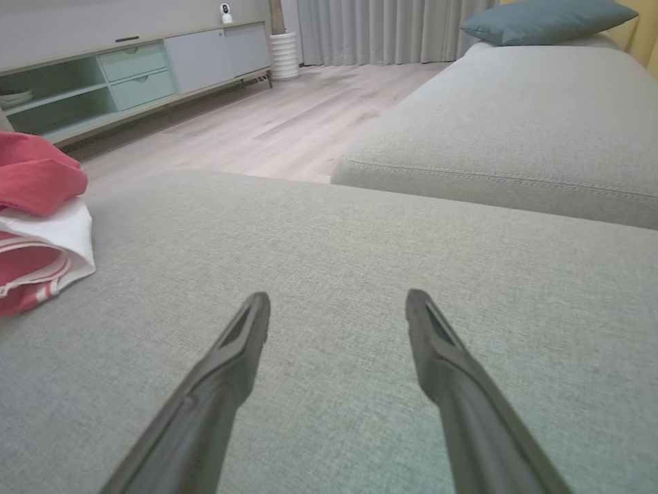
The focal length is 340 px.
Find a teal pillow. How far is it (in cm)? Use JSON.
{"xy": [547, 20], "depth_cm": 115.3}
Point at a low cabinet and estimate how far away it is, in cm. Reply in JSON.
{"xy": [119, 76], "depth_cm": 183.6}
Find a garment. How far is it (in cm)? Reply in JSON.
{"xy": [10, 179], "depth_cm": 26.2}
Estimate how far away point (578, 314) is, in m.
0.183
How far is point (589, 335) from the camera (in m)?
0.172
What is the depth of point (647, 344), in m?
0.163
